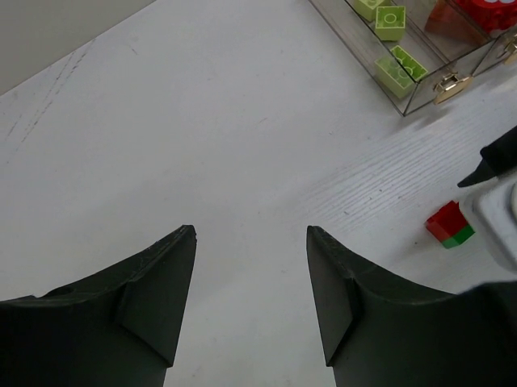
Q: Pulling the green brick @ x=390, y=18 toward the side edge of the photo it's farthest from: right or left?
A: Left
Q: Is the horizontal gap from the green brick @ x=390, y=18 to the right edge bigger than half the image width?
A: No
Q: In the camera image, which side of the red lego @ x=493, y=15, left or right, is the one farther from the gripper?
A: Right
